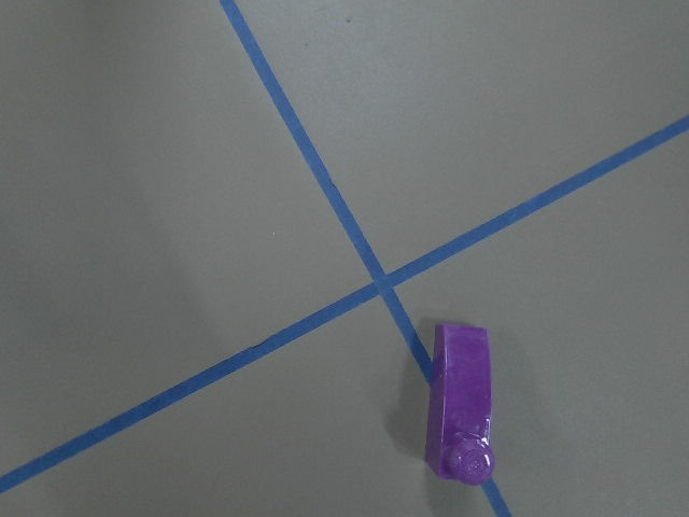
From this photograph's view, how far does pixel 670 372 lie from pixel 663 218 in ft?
0.367

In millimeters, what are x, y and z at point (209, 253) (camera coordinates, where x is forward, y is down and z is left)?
(352, -5, 95)

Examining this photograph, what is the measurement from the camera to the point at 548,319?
357 mm

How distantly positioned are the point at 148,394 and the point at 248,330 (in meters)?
0.079

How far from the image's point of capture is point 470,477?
29.0 cm

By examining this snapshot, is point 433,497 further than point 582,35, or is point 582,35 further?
point 582,35

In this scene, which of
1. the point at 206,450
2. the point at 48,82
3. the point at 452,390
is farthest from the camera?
the point at 48,82

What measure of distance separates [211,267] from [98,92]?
153mm

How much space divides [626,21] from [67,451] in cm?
51.3

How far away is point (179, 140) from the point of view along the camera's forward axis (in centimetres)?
36.0

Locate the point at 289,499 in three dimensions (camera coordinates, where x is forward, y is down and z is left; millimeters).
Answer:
(336, 160, 38)

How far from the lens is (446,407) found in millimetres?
311

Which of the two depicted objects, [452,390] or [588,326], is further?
[588,326]

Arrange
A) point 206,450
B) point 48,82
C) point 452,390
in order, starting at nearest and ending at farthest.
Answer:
1. point 452,390
2. point 206,450
3. point 48,82

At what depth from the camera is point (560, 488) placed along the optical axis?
1.130ft

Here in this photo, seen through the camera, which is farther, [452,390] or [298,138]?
[298,138]

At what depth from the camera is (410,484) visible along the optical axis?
341 millimetres

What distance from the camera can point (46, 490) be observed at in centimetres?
33.0

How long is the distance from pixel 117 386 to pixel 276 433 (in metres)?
0.112

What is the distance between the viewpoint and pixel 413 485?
34.1 centimetres

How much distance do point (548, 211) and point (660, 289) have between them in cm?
9.9

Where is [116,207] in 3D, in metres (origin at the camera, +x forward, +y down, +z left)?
(0.352, -0.038, 0.161)

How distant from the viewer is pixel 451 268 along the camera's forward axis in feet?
1.176
